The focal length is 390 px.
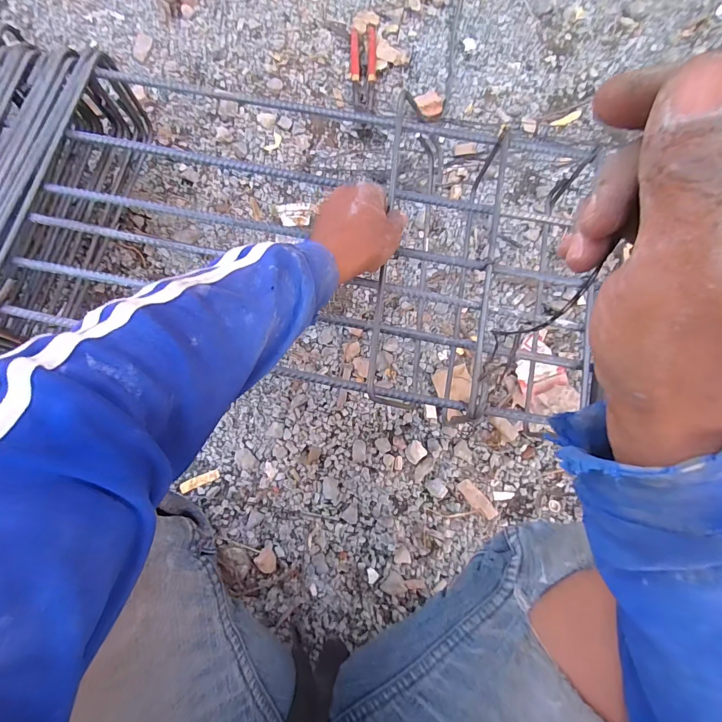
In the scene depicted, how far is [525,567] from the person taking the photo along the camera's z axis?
263 millimetres

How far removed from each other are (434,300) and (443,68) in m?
0.452

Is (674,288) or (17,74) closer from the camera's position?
(674,288)

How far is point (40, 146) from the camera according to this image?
1.430 feet

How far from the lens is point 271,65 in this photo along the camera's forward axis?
0.721 meters

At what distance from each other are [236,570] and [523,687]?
0.422m

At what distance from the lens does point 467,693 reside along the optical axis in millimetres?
250

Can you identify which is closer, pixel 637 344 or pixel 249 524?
pixel 637 344

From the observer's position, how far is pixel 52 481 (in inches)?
5.92

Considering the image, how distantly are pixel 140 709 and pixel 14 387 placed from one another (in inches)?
6.85

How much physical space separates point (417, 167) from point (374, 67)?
0.698 feet

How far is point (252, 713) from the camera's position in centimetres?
27.1

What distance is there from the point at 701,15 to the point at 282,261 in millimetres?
1013

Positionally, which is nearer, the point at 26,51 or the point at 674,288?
the point at 674,288

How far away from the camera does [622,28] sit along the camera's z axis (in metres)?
0.728

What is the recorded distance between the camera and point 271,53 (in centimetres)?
72.7

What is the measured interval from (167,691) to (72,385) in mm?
172

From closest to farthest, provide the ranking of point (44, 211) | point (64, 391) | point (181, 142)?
point (64, 391) < point (44, 211) < point (181, 142)

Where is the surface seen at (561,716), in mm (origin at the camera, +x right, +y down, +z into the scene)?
(109, 193, 213)

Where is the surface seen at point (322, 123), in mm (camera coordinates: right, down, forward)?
(-68, -425, 700)

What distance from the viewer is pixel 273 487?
0.572m

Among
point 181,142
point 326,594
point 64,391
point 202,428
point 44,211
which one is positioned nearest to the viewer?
point 64,391

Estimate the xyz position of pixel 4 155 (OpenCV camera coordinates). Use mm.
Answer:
(-397, -229, 437)
